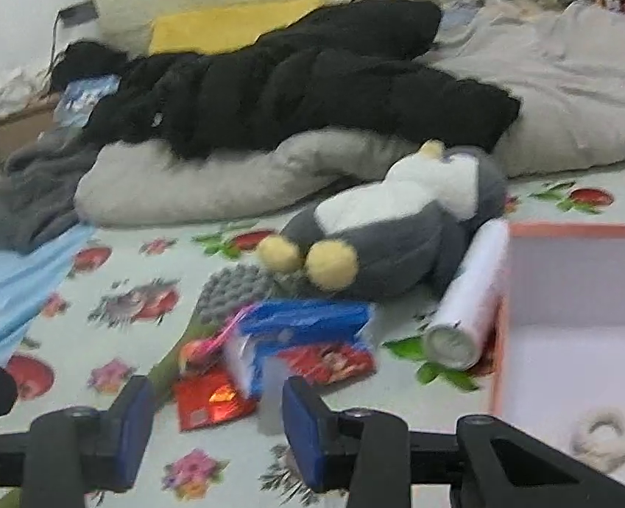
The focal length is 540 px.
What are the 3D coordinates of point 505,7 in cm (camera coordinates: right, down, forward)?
(51.8, -62.0, 124.4)

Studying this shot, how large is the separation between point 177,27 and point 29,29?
25.58 inches

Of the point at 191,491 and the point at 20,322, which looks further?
the point at 20,322

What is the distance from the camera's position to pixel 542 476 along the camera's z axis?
3.05 inches

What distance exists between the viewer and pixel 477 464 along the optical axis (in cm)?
7.8

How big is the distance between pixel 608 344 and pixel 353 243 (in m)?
0.28

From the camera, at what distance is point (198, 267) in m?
0.72

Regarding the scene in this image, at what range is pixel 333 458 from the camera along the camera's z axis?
9.4cm

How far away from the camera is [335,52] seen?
0.82 meters

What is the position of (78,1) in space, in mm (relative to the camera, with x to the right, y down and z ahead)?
(-917, -1043, 1909)

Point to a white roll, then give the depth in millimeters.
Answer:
(470, 297), 518 millimeters

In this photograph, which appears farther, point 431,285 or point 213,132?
point 213,132

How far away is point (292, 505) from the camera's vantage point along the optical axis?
0.41 m

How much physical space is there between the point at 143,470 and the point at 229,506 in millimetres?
95

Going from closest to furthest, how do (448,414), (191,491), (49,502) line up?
(49,502) < (191,491) < (448,414)

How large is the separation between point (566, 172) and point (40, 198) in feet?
3.12

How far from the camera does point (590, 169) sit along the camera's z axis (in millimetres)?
785

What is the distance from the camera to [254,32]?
175.9 cm
